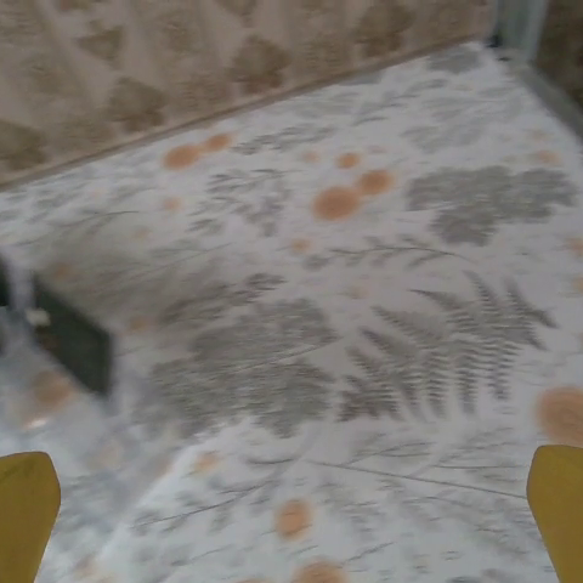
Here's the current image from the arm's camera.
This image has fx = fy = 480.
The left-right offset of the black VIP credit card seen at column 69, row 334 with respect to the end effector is 12 cm left.
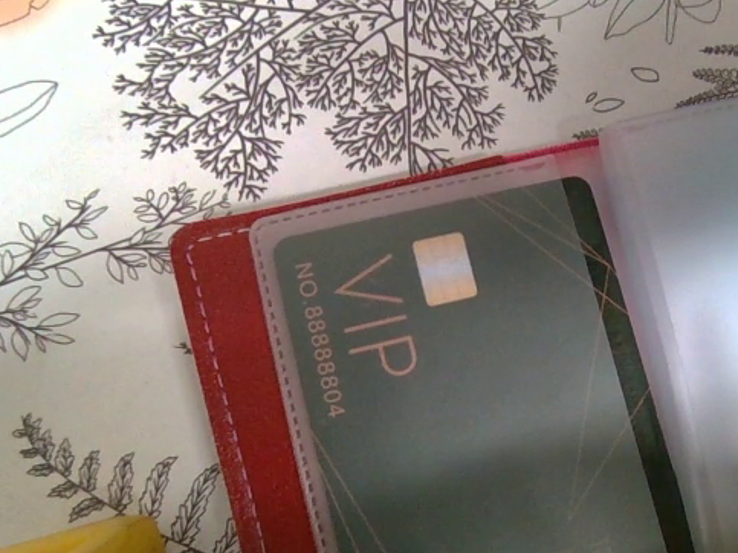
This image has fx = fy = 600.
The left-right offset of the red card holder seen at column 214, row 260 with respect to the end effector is 4 cm left.
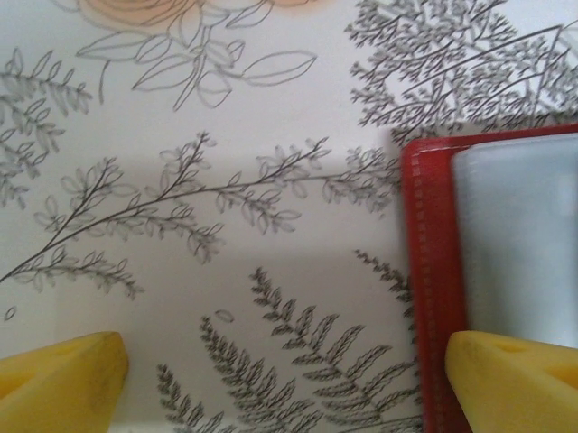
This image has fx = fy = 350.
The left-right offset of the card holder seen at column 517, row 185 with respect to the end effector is 6 cm right.
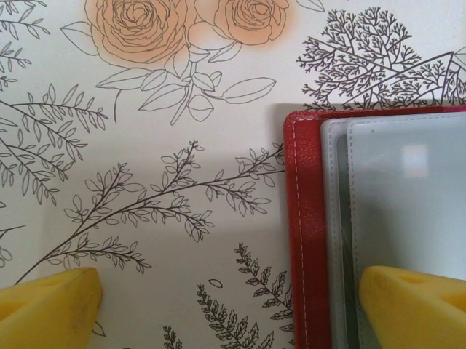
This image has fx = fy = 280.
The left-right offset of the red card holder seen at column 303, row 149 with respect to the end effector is 2 cm right.
